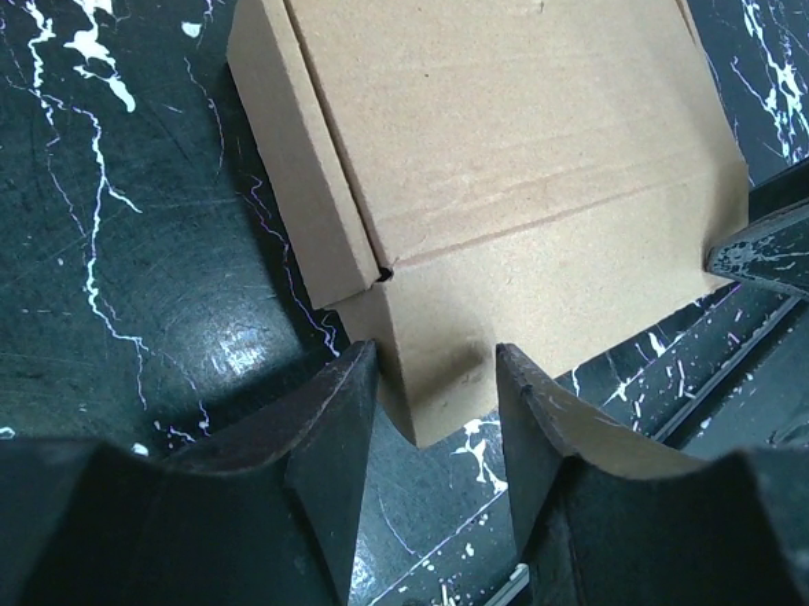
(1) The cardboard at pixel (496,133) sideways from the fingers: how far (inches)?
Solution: right by 0.7 inches
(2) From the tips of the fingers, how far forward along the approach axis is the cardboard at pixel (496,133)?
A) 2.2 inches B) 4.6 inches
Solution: A)
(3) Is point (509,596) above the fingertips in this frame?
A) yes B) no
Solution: B)
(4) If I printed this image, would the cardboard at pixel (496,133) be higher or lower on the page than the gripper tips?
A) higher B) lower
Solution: A)
